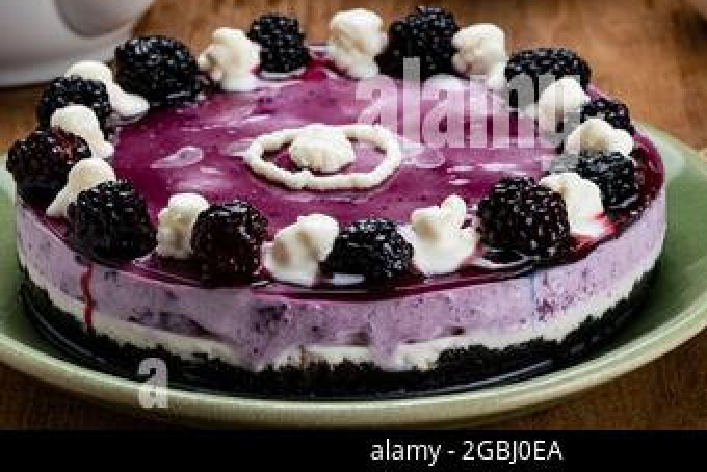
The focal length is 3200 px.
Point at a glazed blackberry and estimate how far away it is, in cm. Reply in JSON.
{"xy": [111, 223], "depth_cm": 85.7}
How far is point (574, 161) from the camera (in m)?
0.907
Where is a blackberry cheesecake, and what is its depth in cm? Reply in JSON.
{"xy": [337, 206], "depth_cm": 88.7}
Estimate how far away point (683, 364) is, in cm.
90.6
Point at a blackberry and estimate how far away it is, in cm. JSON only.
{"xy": [522, 217], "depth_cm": 85.3}
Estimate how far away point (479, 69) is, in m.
0.982
